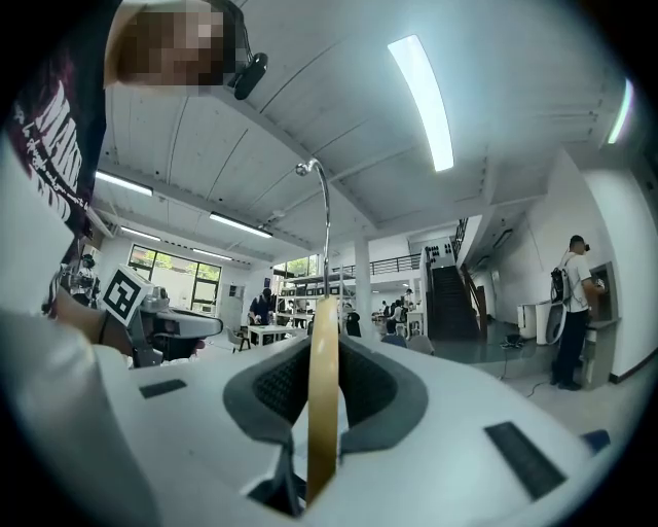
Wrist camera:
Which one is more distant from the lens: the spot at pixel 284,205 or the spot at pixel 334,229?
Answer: spot at pixel 334,229
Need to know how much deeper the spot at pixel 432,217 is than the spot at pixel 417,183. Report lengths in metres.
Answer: 0.47
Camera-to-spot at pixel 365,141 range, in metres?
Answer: 1.36
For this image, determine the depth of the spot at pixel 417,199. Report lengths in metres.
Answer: 2.18
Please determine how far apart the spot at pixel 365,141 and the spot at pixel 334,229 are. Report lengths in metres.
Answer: 2.01
